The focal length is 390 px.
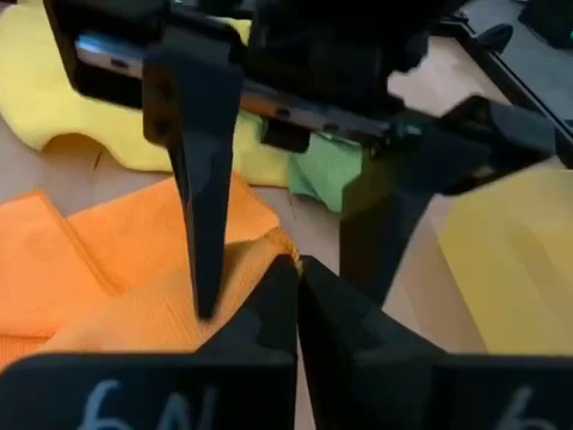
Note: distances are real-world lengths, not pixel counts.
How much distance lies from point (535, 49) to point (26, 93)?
323.8 centimetres

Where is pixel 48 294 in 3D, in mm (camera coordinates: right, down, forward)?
(-151, 51, 234)

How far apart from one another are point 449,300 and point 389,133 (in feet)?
0.614

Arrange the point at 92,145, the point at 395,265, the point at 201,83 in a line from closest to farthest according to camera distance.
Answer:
the point at 201,83 → the point at 395,265 → the point at 92,145

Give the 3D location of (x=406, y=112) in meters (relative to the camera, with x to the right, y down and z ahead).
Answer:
(0.047, -0.040, 0.154)

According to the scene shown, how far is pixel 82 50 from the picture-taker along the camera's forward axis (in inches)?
4.90

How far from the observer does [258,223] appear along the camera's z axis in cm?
30.1

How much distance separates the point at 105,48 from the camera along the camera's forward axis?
4.93 inches

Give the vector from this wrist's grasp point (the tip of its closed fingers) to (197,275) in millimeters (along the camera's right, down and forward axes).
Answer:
(-31, 0, 12)

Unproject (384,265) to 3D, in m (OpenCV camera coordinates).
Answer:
(0.033, 0.017, 0.135)

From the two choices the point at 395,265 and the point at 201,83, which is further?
the point at 395,265

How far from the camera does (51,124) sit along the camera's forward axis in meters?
0.312

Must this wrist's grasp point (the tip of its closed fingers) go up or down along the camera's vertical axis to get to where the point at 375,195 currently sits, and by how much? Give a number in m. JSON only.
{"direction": "up", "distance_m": 0.027}

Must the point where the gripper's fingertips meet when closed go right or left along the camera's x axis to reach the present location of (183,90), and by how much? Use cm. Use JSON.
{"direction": "left", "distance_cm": 3.4}

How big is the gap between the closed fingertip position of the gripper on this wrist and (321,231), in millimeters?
207

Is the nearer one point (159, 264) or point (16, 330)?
point (16, 330)

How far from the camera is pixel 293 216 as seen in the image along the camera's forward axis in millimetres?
319

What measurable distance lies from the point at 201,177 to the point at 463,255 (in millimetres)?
264

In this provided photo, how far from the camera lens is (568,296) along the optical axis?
1.036 ft

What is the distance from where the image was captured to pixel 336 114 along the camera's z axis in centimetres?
15.1

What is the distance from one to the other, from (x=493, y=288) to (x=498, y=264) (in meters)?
0.020

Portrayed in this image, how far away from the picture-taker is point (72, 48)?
0.125m

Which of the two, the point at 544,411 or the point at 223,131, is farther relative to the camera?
the point at 223,131

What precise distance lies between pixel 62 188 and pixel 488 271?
34.3 centimetres

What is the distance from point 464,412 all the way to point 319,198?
29.4 centimetres

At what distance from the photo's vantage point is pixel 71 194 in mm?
294

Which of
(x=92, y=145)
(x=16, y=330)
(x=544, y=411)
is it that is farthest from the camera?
(x=92, y=145)
